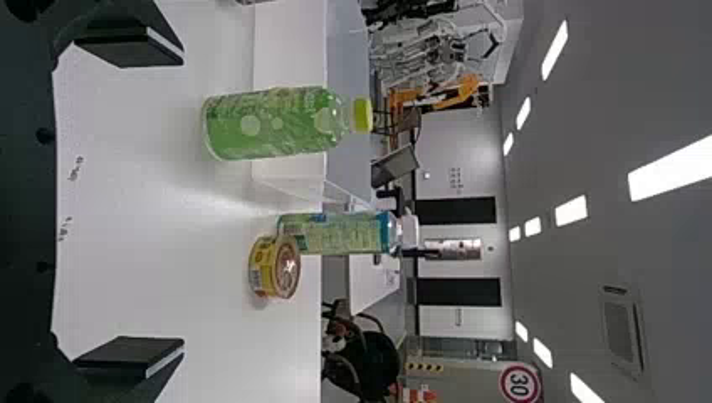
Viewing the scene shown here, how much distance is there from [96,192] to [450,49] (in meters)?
4.381

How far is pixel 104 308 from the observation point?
0.868ft

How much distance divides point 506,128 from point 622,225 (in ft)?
13.795

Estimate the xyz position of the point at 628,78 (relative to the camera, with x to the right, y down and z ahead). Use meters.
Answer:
(2.515, -1.148, 3.402)

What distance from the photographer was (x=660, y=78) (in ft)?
9.596

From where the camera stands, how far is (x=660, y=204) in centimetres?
294.2

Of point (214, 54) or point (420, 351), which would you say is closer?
point (214, 54)

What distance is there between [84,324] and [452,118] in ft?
25.609

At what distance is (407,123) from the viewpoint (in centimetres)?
490.9

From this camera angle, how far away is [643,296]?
325.5cm

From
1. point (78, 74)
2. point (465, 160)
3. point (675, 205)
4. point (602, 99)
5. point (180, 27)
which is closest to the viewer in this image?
point (78, 74)

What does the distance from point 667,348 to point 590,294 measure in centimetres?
156.8

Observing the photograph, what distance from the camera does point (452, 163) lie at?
7.652 meters

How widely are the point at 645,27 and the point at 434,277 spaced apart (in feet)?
19.337

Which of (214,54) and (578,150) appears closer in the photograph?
(214,54)

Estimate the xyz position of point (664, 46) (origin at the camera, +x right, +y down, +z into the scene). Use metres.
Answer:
(2.396, -1.219, 2.868)

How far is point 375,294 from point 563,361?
5.286 meters

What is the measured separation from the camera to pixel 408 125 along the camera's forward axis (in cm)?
492.0

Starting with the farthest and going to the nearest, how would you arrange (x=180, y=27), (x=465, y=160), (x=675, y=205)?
(x=465, y=160), (x=675, y=205), (x=180, y=27)

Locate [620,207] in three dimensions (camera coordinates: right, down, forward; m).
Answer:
(2.599, 0.076, 3.632)

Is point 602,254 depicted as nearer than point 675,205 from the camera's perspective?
No

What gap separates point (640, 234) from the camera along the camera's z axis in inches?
128.56

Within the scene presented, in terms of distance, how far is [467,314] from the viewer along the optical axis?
8.017m
